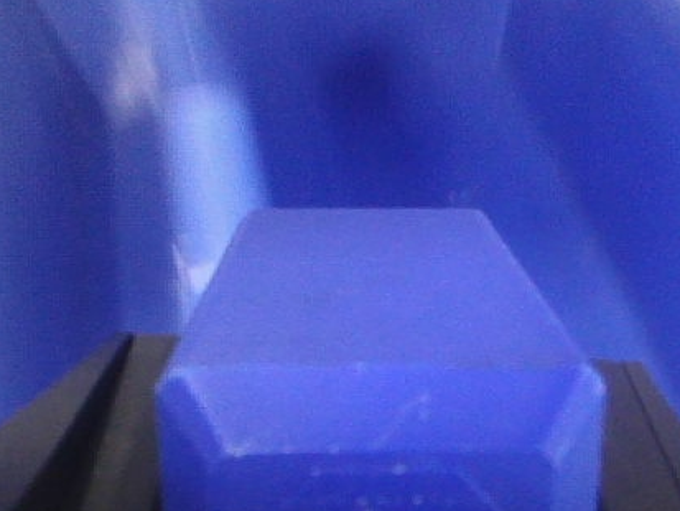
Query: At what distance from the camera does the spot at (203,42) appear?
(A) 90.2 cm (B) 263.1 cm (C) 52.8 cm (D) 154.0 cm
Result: C
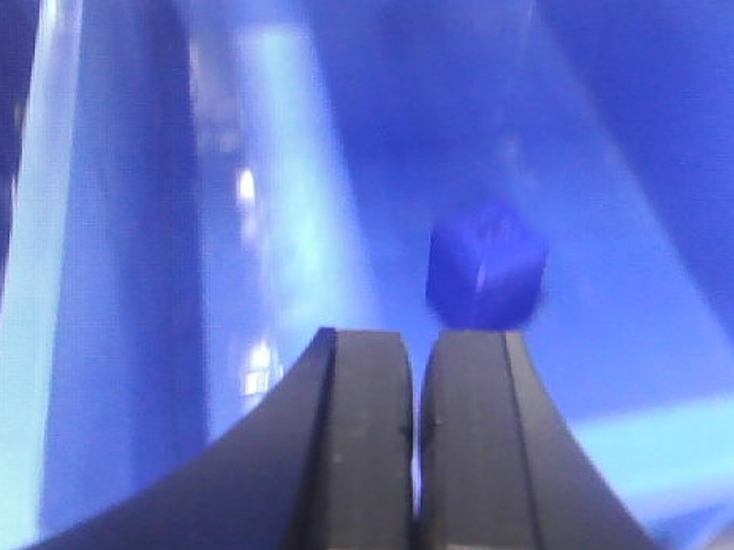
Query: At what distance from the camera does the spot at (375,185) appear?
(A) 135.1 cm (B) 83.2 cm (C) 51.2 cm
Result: C
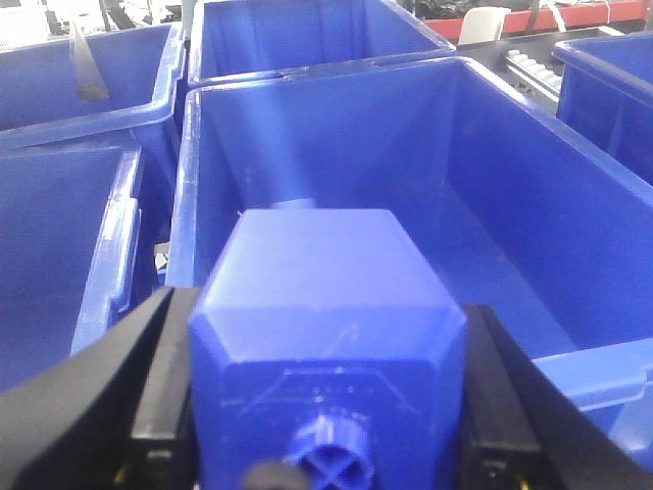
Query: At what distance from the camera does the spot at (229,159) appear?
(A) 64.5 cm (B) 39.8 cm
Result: A
